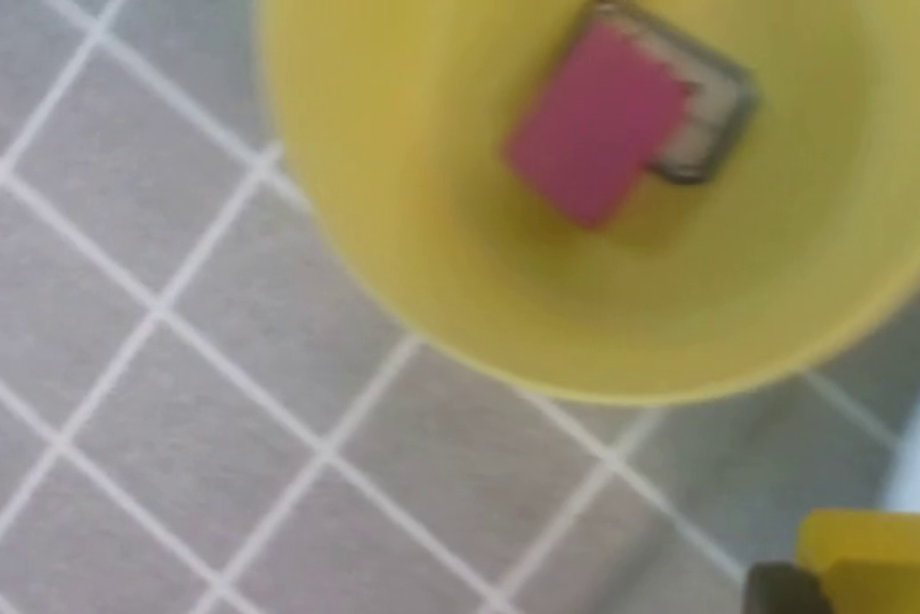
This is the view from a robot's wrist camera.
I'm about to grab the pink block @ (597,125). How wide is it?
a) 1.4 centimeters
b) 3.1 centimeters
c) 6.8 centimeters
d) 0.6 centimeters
b)
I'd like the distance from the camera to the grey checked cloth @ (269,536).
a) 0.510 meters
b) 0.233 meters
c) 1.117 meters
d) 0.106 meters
b)
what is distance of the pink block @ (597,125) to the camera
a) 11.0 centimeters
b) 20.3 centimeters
b)
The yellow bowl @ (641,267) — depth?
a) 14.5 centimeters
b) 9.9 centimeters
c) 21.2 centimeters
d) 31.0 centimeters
c)
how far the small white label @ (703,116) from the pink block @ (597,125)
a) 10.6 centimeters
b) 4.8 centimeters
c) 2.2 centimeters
c)
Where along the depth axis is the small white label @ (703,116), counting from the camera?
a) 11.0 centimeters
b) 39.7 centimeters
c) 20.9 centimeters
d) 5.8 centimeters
c)
